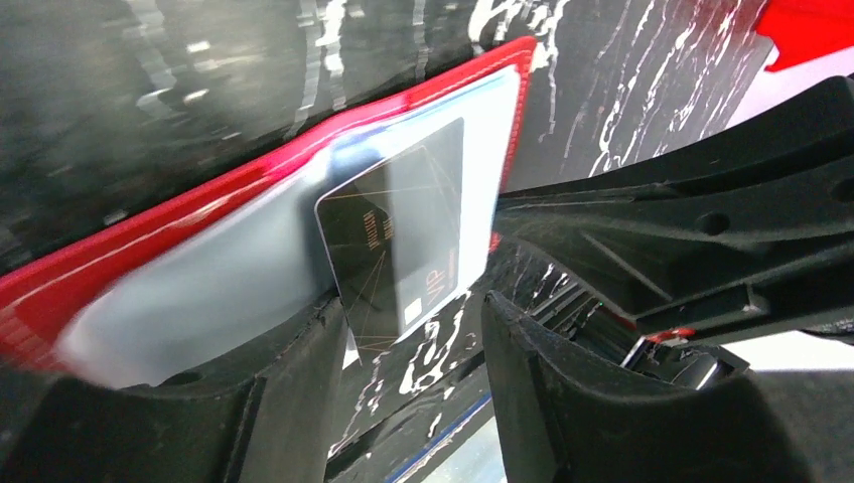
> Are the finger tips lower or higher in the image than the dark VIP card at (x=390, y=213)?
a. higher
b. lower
b
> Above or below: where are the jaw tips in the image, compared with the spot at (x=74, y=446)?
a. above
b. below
a
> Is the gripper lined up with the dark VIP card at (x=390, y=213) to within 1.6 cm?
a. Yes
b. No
b
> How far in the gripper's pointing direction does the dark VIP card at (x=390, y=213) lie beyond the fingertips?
0.4 in
